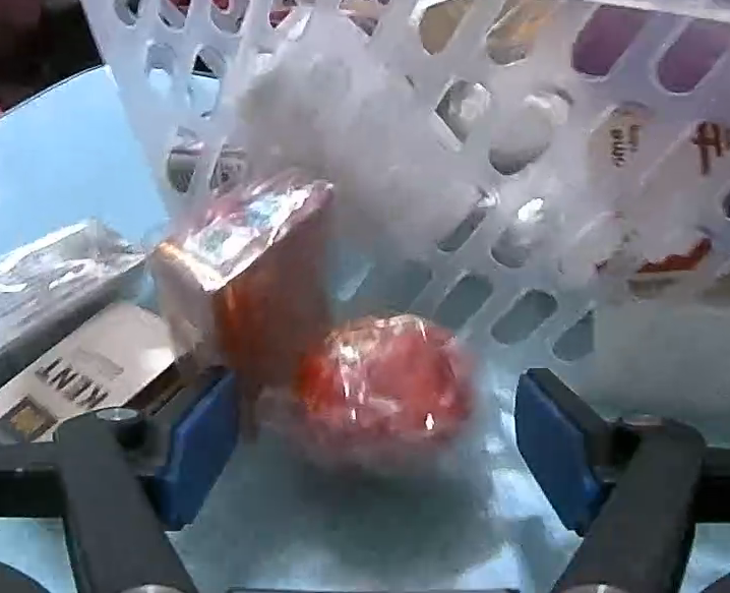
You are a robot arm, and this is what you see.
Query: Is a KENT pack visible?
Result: yes
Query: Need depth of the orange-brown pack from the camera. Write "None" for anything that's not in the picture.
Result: 13.7cm
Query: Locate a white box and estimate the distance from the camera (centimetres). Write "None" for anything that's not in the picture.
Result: (34, 286), 20.3cm
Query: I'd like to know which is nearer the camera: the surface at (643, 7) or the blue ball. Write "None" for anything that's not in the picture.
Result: None
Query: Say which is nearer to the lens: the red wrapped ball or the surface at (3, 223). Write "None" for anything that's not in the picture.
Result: the red wrapped ball
